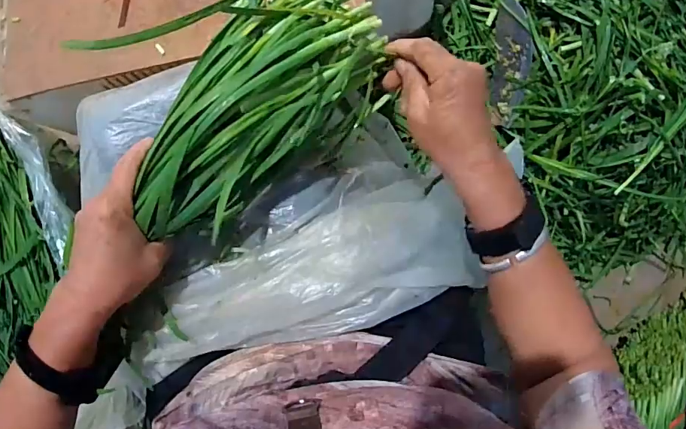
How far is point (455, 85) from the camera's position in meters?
0.30

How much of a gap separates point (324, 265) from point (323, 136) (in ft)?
0.34

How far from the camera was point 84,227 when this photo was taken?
0.31m

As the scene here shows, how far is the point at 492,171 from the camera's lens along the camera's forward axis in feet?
1.07

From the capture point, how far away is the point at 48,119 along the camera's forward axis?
49.1 cm

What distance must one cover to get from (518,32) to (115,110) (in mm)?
524

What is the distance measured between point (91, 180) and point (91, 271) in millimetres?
114

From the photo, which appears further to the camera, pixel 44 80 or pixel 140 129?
pixel 44 80

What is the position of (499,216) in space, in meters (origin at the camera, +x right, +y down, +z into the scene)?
(0.117, 0.005, 0.333)

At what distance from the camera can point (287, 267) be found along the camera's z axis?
1.217 feet

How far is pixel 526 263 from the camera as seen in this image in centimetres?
32.7

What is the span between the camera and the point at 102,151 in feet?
1.21

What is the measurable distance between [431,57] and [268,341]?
0.857 feet

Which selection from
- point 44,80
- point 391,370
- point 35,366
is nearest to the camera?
point 35,366

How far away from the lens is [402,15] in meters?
0.56

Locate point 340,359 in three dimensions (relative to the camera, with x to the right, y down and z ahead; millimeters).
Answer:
(0, 117, 361)

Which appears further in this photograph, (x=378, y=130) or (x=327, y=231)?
(x=378, y=130)

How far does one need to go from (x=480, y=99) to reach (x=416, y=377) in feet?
0.73

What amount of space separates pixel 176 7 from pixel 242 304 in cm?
30.4

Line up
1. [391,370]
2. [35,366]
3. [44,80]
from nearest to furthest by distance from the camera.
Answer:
[35,366], [391,370], [44,80]

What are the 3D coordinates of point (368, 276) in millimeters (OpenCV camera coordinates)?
(21, 50, 371)

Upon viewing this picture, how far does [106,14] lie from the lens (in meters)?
0.42

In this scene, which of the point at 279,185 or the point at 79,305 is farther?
the point at 279,185
